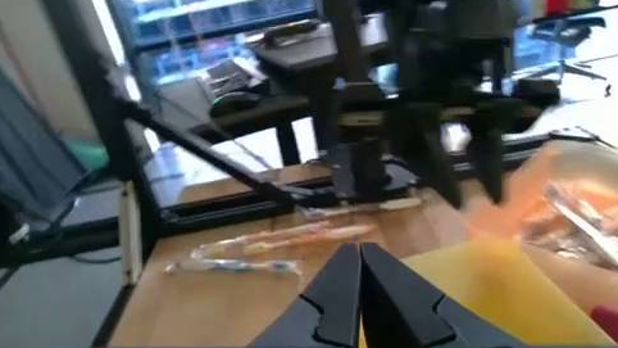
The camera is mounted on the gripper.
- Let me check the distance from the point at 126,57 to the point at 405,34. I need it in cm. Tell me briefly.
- From the point at 126,57 to the point at 405,34 it is 362.3 cm.
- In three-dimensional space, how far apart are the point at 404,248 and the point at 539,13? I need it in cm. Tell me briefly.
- A string stretched from the point at 404,248 to the point at 539,13 would measure 200.4 cm.
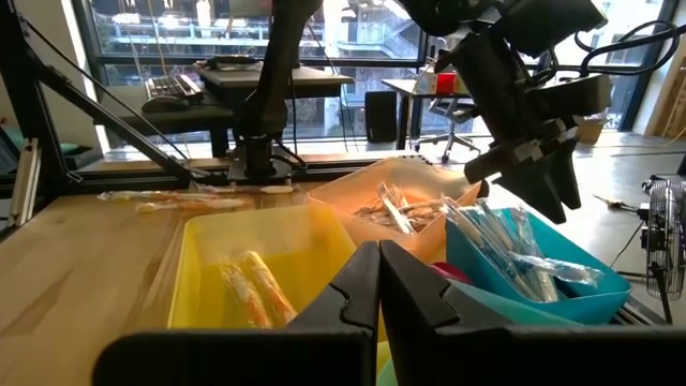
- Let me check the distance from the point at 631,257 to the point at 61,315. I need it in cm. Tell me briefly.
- From the point at 631,257 to the point at 61,315 it is 250.7 cm.
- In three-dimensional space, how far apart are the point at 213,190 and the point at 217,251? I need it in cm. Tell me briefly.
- A string stretched from the point at 213,190 to the point at 217,251 would measure 22.8 cm.
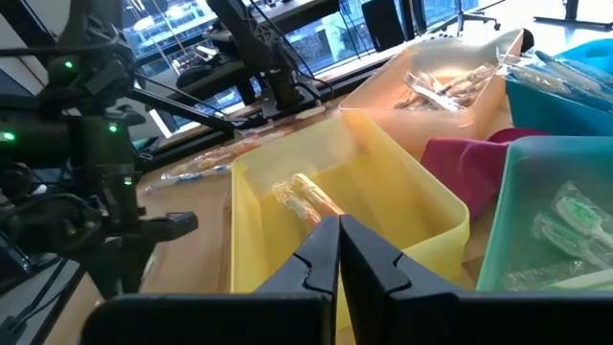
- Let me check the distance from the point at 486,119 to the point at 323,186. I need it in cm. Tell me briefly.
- From the point at 486,119 to the point at 323,186 it is 21.6 cm.
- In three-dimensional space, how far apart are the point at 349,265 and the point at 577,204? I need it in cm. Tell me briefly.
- A string stretched from the point at 349,265 to the point at 577,204 would measure 23.7 cm.
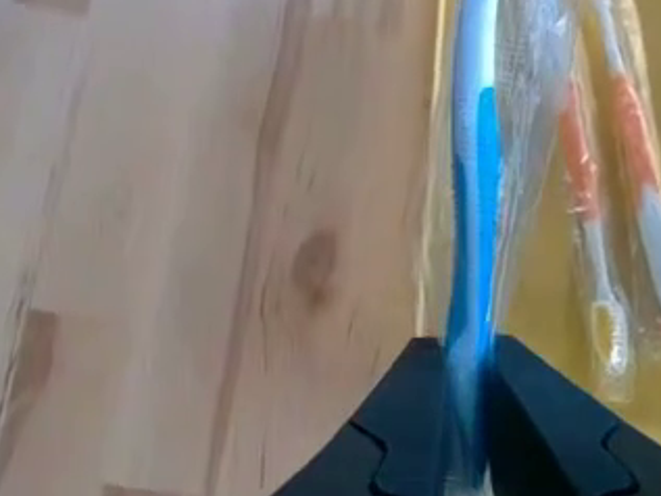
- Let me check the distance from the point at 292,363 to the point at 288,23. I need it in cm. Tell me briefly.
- From the point at 292,363 to the point at 288,23 it is 14.8 cm.
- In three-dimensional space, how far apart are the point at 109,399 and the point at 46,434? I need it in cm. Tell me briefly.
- A string stretched from the point at 109,399 to the point at 46,434 would measure 2.8 cm.
